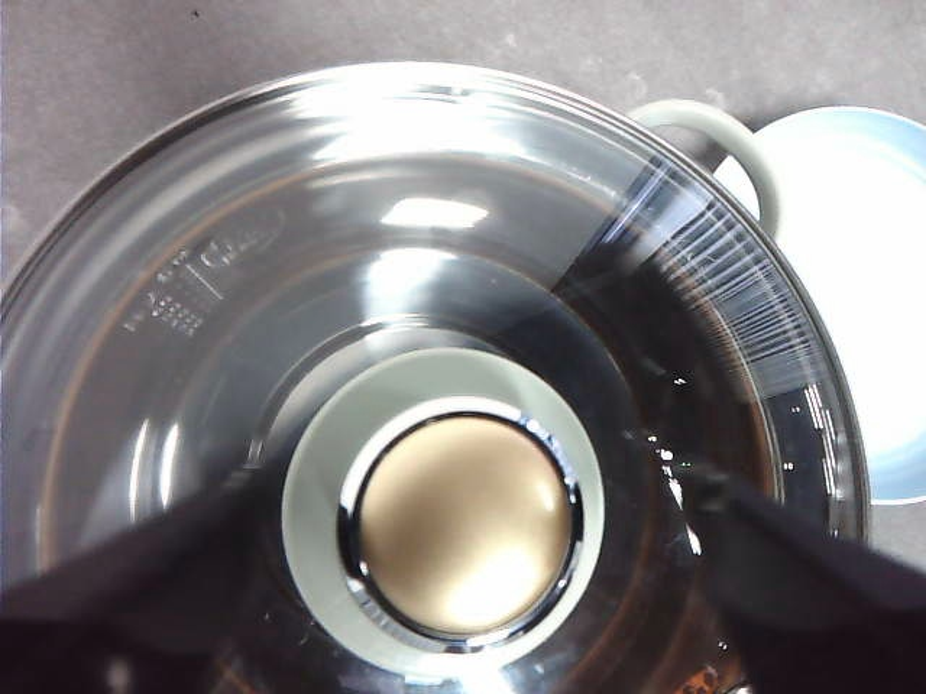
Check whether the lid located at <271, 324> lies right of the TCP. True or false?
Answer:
false
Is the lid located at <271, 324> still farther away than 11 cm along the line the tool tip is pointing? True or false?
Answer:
false
